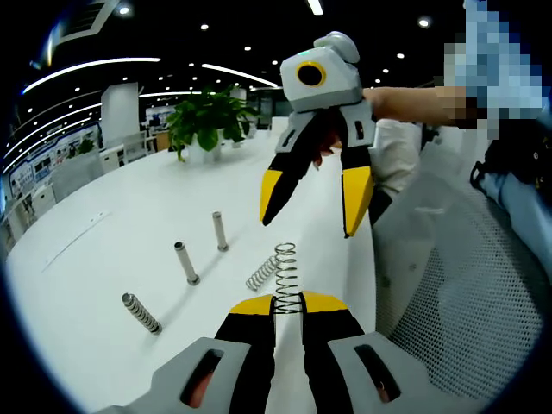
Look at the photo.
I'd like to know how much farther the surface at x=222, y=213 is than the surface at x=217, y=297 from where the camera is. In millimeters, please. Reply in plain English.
by 159 millimetres
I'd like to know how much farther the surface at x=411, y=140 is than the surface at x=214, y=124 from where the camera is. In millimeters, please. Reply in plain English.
by 203 millimetres
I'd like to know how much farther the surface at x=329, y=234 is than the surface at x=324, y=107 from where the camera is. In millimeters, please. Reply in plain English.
by 132 millimetres
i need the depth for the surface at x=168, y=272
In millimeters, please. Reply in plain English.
Depth: 204 millimetres.
